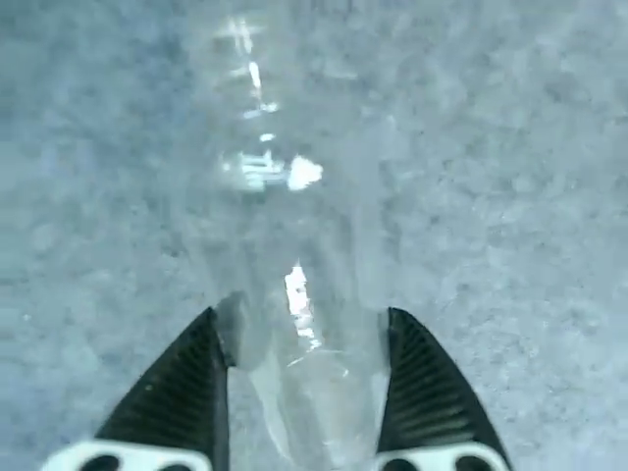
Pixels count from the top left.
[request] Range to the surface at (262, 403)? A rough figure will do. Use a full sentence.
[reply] From where the picture was taken, the surface at (262, 403) is about 15 cm away.
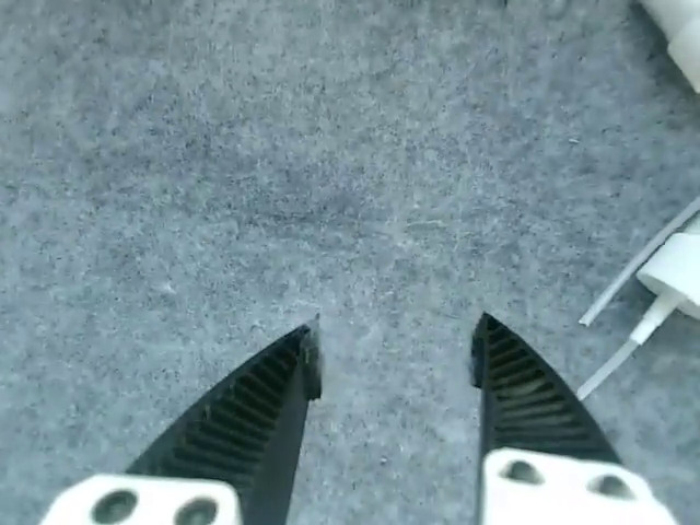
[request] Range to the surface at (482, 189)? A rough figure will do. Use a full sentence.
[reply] From where the picture was taken, the surface at (482, 189) is about 17 cm away.
